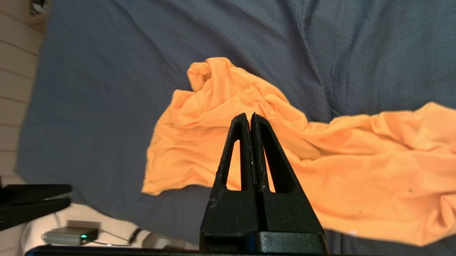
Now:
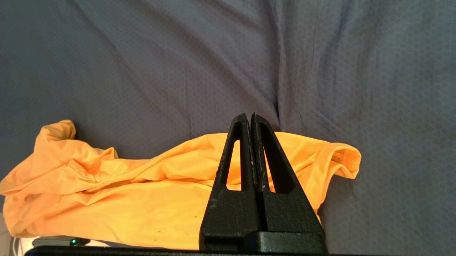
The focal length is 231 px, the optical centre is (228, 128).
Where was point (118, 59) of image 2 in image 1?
[161, 59]
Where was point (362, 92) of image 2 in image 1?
[371, 95]
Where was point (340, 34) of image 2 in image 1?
[353, 47]
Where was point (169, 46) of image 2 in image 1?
[206, 50]
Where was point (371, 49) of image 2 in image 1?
[379, 60]
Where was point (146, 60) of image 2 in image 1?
[185, 61]
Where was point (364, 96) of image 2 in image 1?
[373, 98]
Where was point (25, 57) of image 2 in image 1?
[79, 55]
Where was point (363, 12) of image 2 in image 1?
[373, 31]
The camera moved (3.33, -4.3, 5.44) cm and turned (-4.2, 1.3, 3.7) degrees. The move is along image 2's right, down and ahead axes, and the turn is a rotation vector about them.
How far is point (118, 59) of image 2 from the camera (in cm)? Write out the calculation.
In image 1: (161, 59)
Lens distortion: small
Without the rotation = (161, 59) rotated by (4.2, -1.3, -3.7) degrees = (149, 44)
Disparity in x = 149 - 118 = 31 px
Pixels from centre = 149 - 228 = -79 px
Depth = (focal length * move right - pixels from centre * move ahead) / disparity = (231 * 3.33 - (-79) * 5.44) / 31 = (769.23 - (-429.76)) / 31 = 1198.99 / 31 = 38.7 cm
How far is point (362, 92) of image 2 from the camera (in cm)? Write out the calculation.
In image 1: (371, 95)
Lens distortion: small
Without the rotation = (371, 95) rotated by (4.2, -1.3, -3.7) degrees = (363, 69)
Disparity in y = 69 - 92 = -23 px
Pixels from centre = 69 - 128 = -59 px
Depth = (focal length * move down - pixels from centre * move ahead) / disparity = (231 * (-4.3) - (-59) * 5.44) / (-23) = (-993.3 - (-320.96)) / (-23) = -672.34 / (-23) = 29.2 cm
